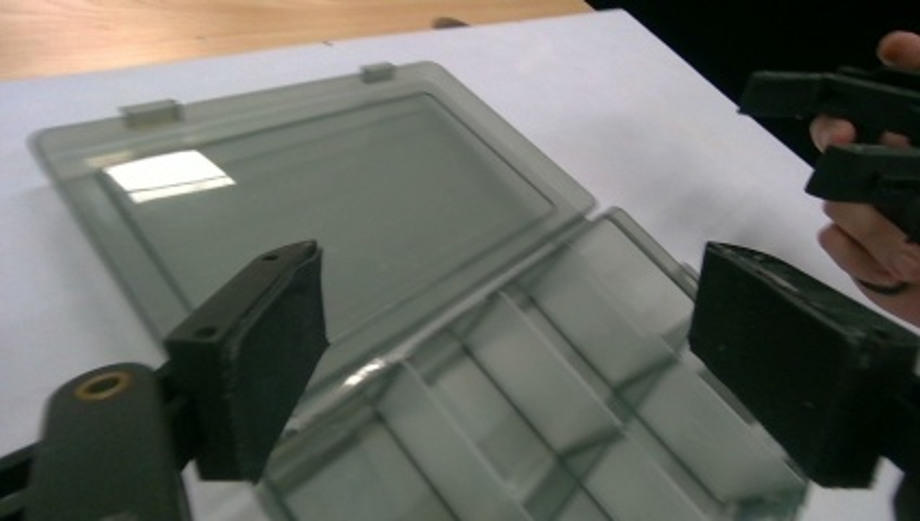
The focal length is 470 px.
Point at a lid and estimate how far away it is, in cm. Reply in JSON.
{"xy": [369, 161], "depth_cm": 24.9}
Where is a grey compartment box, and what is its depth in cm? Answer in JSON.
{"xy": [513, 400], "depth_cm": 19.6}
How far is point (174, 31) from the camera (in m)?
0.28
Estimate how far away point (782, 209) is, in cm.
40.0
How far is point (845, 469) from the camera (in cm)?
7.2
